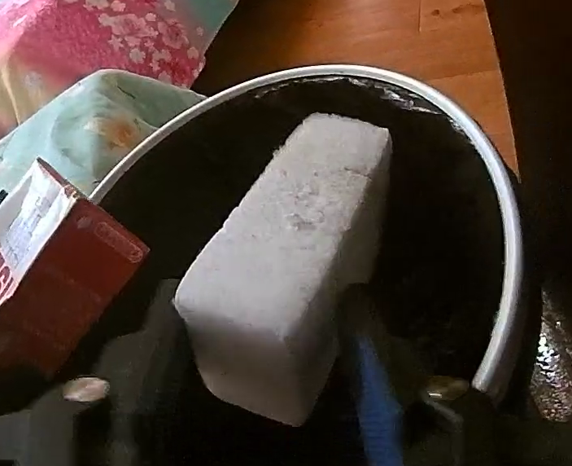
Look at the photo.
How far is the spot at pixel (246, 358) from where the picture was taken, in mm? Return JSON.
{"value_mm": 115}

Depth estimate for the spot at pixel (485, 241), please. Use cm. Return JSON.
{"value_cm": 16.4}

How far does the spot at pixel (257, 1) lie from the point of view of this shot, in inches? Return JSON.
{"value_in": 55.0}

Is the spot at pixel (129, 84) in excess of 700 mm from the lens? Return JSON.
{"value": false}

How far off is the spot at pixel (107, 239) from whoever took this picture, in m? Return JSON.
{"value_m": 0.147}

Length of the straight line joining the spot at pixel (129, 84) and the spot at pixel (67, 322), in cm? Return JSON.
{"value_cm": 34.4}

